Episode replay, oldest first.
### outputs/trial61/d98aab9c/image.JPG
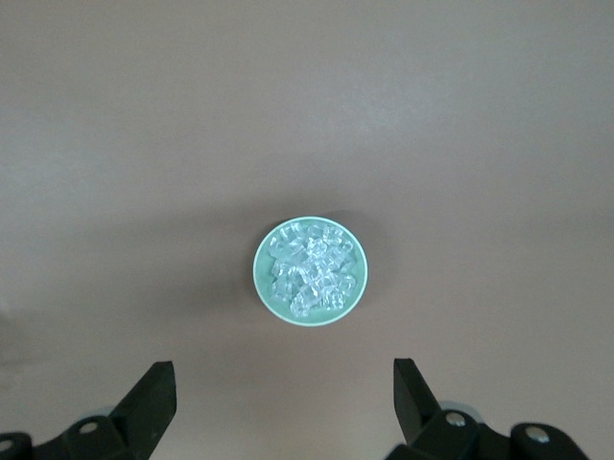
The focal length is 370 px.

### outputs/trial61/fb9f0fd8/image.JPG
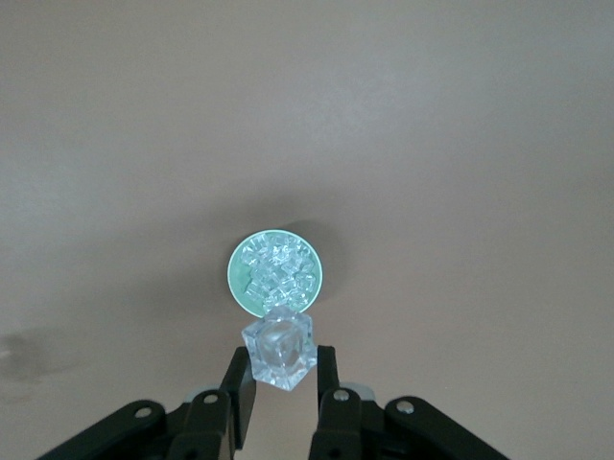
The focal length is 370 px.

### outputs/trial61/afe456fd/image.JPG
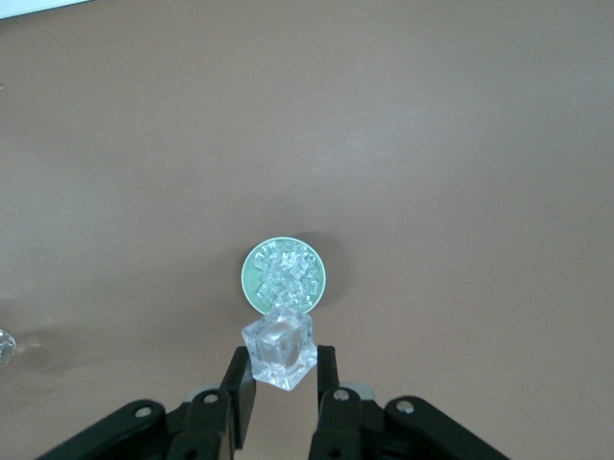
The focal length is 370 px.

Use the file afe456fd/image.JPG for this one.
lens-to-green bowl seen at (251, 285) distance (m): 0.602
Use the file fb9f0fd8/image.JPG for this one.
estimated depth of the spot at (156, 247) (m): 0.566
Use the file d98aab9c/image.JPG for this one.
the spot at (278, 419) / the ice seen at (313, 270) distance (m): 0.250
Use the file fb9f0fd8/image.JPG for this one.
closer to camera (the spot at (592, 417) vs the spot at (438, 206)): spot at (438, 206)
